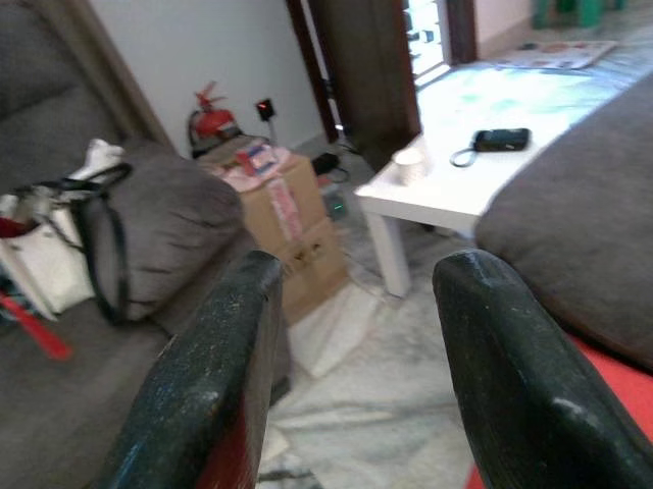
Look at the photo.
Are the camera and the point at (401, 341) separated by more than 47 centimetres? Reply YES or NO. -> YES
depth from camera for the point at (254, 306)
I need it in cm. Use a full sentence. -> The depth of the point at (254, 306) is 7.2 centimetres.
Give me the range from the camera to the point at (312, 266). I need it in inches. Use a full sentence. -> The point at (312, 266) lies at roughly 43.7 inches from the camera.
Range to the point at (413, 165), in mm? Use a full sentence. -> The estimated depth of the point at (413, 165) from the camera is 885 millimetres.
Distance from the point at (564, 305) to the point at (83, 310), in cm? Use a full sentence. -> The distance separating the point at (83, 310) and the point at (564, 305) is roughly 74.5 centimetres.
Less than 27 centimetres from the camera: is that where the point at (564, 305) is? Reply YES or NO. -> NO
